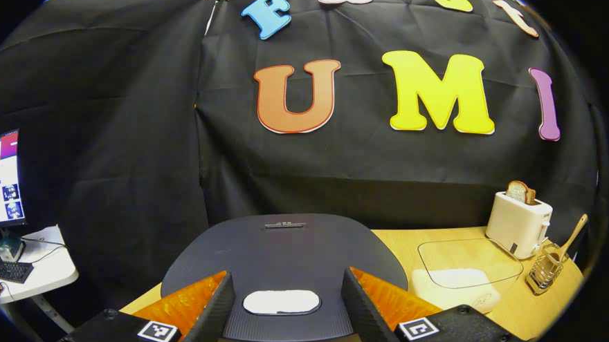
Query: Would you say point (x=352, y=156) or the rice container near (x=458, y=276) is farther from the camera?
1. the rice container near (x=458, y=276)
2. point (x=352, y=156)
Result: 2
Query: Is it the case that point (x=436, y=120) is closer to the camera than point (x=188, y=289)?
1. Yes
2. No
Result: 2
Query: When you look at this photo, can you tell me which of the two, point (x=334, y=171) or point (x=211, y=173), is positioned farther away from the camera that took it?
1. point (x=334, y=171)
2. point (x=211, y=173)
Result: 2
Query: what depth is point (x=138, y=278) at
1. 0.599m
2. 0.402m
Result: 1
